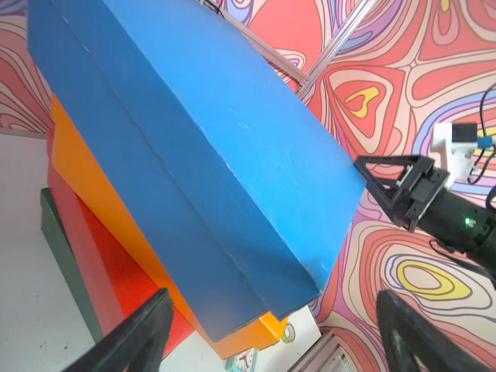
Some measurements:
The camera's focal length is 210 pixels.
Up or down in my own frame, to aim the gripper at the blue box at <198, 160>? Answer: up
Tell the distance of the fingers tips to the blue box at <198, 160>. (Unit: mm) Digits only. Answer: 76
